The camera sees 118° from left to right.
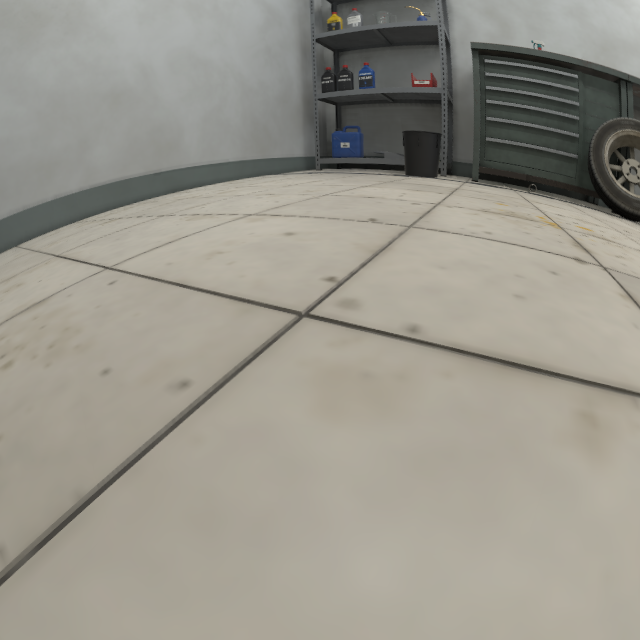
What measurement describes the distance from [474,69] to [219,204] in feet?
5.70

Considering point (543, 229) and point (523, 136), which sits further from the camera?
point (523, 136)

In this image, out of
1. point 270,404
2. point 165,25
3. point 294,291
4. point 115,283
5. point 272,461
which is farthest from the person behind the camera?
point 165,25

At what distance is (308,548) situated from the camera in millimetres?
68

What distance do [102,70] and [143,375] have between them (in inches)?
59.42

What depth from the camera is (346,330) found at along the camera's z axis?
0.17 m

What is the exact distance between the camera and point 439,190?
2.859 ft

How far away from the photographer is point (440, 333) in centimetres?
15.8

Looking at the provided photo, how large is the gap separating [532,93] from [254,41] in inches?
68.45

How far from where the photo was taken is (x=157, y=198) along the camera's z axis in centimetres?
117.2

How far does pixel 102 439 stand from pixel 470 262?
0.972ft

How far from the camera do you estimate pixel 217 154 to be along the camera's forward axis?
1521mm

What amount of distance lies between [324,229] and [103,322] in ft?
0.89

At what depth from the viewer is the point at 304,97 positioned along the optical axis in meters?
2.04

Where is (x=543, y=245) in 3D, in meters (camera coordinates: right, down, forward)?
(0.298, -0.099, 0.331)

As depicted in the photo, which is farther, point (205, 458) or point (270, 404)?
point (270, 404)

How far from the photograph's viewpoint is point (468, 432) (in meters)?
0.10

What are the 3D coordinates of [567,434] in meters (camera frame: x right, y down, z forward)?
(0.098, 0.045, 0.089)

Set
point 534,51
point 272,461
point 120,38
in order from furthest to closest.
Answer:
point 534,51 → point 120,38 → point 272,461

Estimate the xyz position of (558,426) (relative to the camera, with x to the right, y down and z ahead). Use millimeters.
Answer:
(96, 43, 94)

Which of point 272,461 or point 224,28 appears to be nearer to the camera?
point 272,461

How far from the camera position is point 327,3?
175.7 centimetres

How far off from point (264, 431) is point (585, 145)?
2.15 metres
